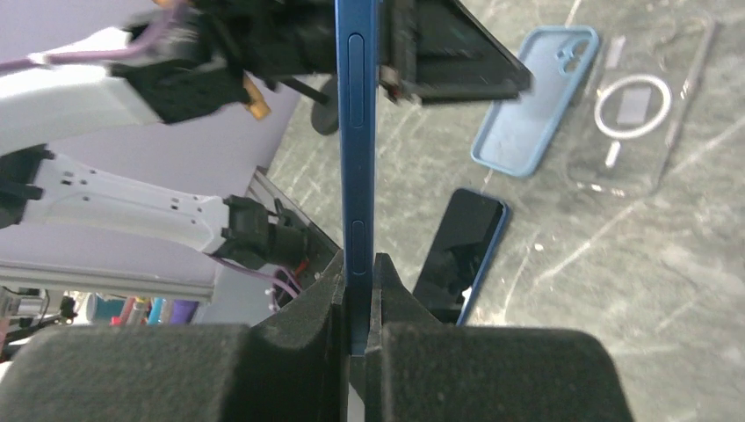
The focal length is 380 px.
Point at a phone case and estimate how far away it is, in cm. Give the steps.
Position in the image: (557, 53)
Edge pixels: (498, 170), (571, 26)
Size in the image = sqrt((571 - 498)^2 + (170 - 26)^2) = 161 px
True size ≈ 15.7 cm
Depth = focal length * true size / size in the image = 380 * 15.7 / 161 = 37.1 cm
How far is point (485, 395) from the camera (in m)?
0.03
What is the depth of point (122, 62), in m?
0.26
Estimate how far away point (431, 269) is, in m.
0.41
